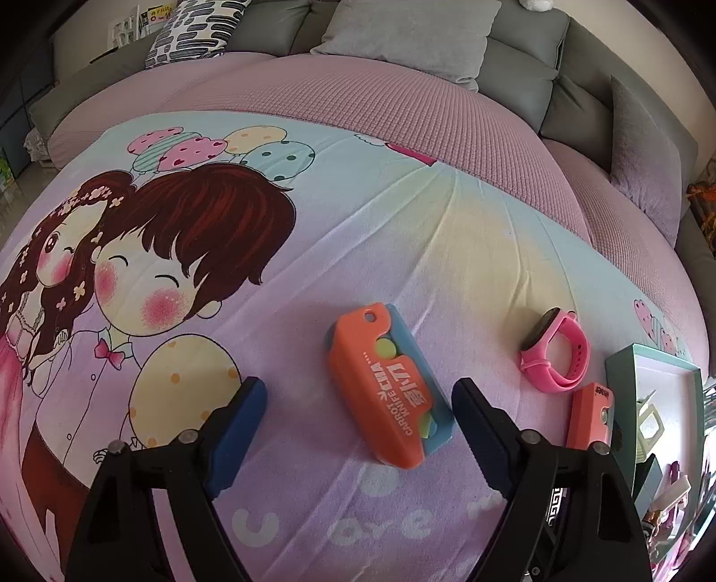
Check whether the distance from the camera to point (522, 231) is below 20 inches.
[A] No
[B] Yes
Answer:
B
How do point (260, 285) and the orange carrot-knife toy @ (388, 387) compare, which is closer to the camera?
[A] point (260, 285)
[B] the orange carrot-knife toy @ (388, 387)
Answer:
B
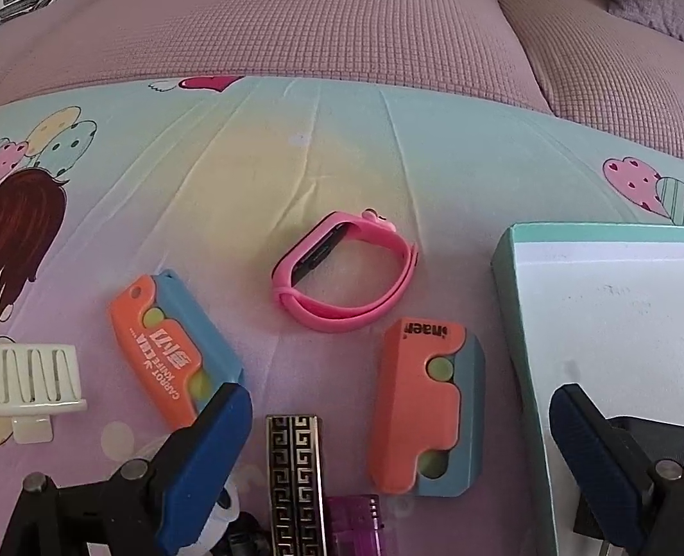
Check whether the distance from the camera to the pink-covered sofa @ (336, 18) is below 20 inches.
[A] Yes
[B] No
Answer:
A
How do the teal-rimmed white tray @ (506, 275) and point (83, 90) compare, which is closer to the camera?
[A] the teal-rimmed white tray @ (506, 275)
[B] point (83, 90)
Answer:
A
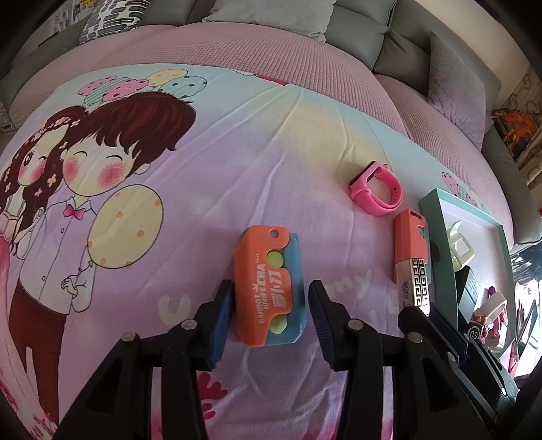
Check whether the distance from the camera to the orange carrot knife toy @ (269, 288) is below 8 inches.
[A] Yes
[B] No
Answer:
A
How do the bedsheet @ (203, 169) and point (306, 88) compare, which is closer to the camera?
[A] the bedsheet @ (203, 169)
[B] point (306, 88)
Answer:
A
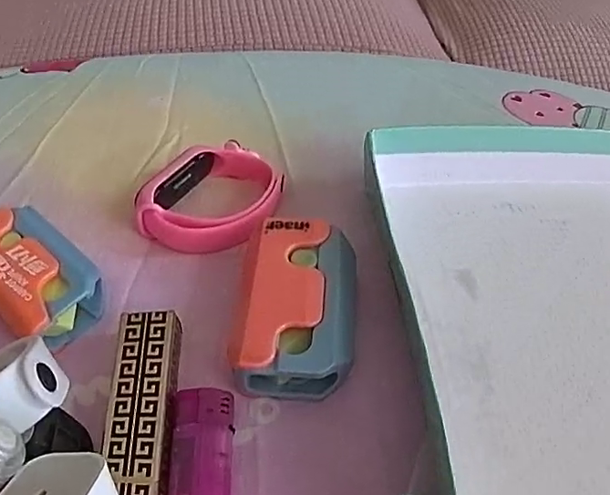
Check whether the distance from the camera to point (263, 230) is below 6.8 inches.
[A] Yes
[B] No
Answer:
B
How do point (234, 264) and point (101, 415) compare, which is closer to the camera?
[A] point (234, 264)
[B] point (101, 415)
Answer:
B
